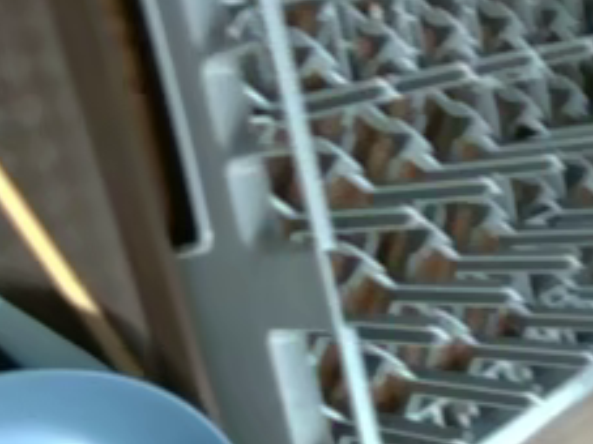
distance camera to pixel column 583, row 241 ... 49 cm
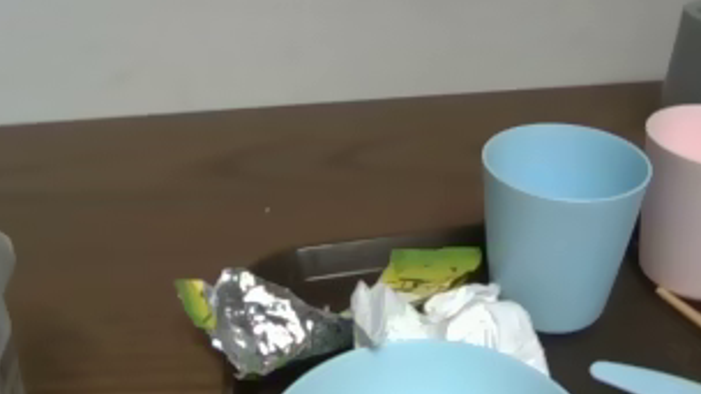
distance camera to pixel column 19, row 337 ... 37 cm
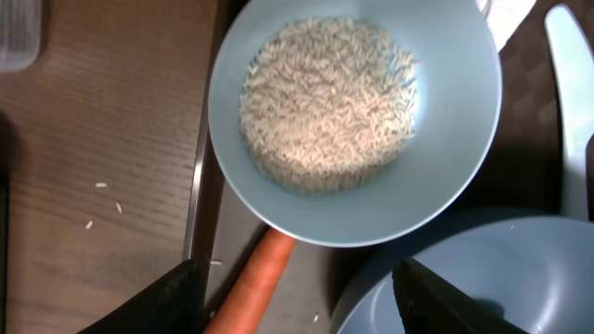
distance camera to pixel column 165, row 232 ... 18 cm
